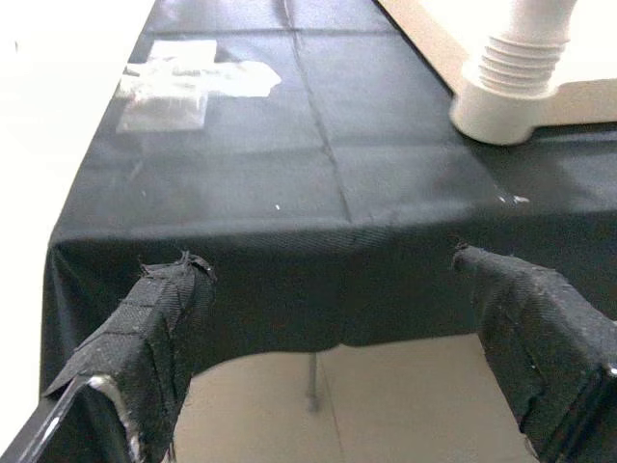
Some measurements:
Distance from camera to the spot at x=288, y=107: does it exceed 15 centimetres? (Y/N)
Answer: Y
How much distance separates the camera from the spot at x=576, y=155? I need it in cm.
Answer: 24.7 centimetres
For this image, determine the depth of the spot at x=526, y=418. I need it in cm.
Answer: 7.2 centimetres
